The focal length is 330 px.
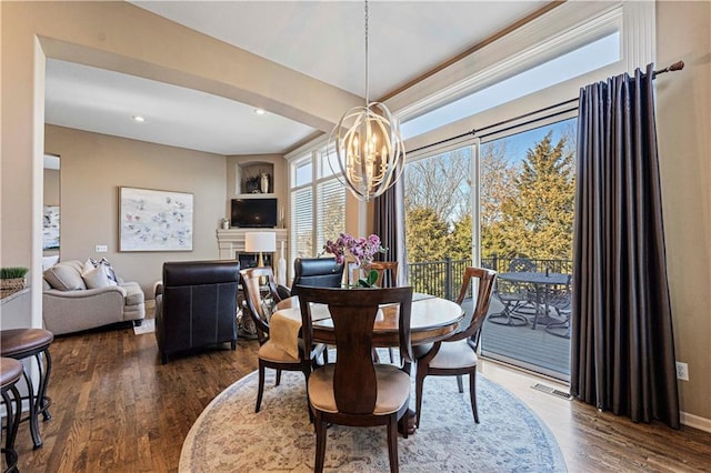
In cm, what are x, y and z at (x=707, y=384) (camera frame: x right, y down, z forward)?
(223, 94, 207)

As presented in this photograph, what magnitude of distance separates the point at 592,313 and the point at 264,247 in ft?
14.5

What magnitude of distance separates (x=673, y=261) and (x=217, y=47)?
4.22 m

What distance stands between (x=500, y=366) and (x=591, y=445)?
1248 mm

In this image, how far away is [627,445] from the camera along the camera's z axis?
1.96 m

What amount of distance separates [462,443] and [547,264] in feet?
5.81

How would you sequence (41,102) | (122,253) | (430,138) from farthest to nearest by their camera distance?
(122,253) → (430,138) → (41,102)

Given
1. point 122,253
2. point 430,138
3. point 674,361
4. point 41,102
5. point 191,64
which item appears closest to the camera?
point 674,361

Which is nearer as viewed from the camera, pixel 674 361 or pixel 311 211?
pixel 674 361

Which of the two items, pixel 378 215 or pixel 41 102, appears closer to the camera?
pixel 41 102

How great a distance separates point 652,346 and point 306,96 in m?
3.99

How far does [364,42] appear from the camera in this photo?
3344 millimetres

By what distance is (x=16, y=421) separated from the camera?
176 cm

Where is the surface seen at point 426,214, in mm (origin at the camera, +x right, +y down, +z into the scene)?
(887, -273, 4117)

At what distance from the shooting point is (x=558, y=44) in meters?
2.81

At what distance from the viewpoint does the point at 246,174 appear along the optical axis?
771cm

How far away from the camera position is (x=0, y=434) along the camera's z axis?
5.86ft

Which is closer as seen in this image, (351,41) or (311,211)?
(351,41)

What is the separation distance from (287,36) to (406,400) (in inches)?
131

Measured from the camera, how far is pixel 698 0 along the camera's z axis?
2.11 m

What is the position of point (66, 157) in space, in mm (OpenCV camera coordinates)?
(-4891, -1343, 5531)

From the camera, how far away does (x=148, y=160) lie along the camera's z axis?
6352mm

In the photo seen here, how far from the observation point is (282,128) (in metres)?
5.73
